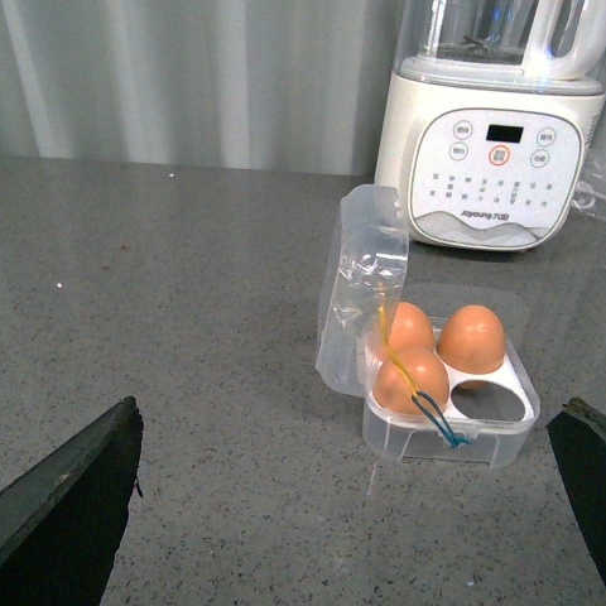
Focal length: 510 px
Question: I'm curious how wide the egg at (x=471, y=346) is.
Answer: about 4.0 centimeters

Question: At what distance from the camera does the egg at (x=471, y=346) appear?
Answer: about 31.0 centimeters

